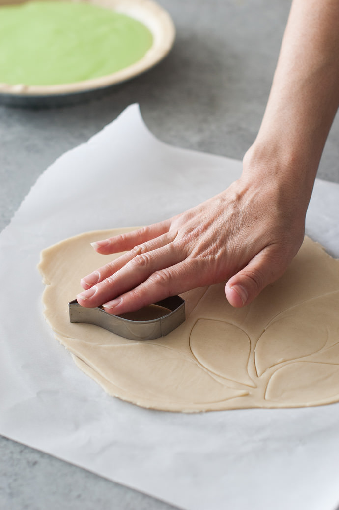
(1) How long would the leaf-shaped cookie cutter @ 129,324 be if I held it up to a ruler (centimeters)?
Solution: 8.0
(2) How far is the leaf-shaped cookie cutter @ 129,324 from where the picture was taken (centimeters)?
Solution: 51.1
